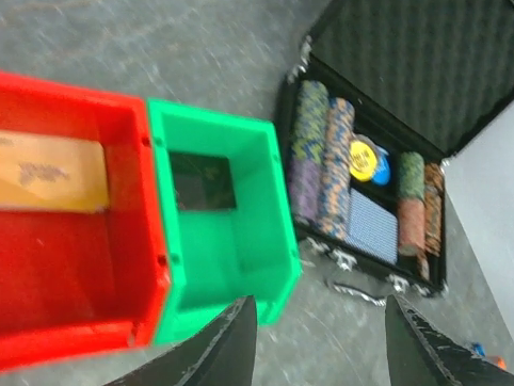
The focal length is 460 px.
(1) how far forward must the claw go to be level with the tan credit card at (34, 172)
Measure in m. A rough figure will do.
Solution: 0.17 m or so.
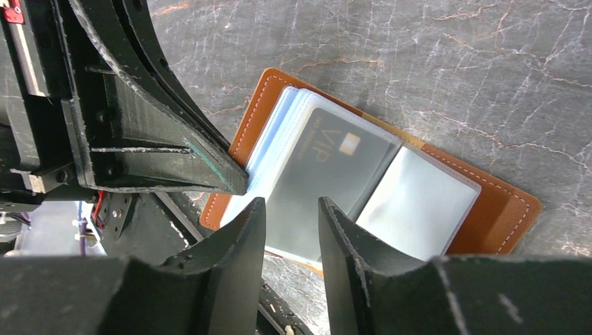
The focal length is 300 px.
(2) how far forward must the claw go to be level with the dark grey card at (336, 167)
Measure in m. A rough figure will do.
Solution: 0.02 m or so.
